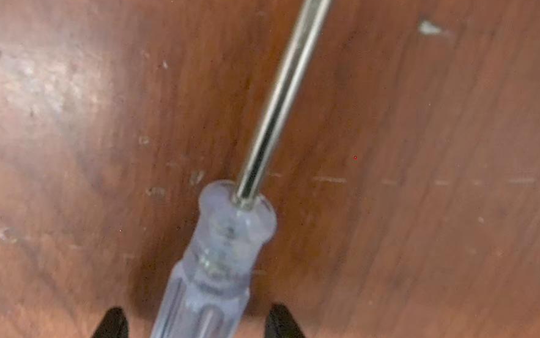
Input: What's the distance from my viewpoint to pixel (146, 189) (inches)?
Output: Approx. 3.4 in
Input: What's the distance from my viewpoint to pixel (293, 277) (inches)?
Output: Approx. 4.1 in
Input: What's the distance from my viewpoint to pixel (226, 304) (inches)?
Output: Approx. 3.7 in
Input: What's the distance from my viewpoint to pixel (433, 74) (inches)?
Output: Approx. 3.3 in
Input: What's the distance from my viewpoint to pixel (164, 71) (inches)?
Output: Approx. 3.0 in
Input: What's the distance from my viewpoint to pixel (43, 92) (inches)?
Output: Approx. 2.9 in
